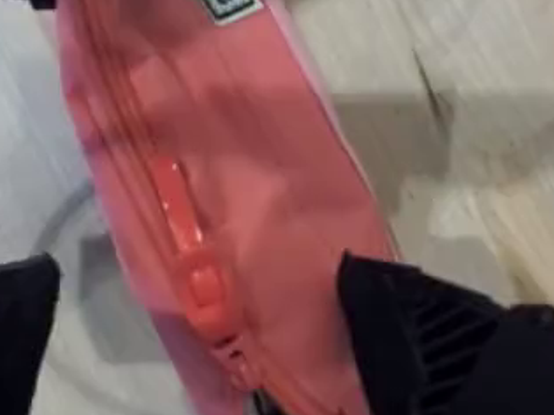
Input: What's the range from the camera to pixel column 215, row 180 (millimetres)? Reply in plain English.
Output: The z-distance from the camera to pixel column 215, row 180 is 208 mm.
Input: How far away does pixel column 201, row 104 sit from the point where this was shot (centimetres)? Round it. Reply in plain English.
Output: Relative to the camera, pixel column 201, row 104 sits at a depth of 21 cm.
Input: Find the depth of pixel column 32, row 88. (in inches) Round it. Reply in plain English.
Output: The depth of pixel column 32, row 88 is 11 in.
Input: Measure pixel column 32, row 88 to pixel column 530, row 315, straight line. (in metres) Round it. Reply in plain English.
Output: From pixel column 32, row 88 to pixel column 530, row 315 it is 0.22 m.
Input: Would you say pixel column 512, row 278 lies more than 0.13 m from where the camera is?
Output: yes
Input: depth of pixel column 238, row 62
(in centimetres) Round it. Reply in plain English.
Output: In camera coordinates, pixel column 238, row 62 has a depth of 22 cm.
